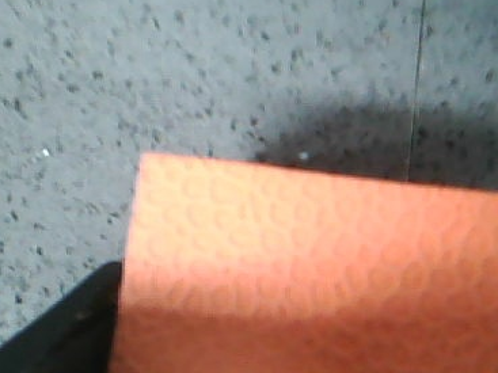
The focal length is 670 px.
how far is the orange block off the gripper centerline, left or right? Left: 0.4 cm.
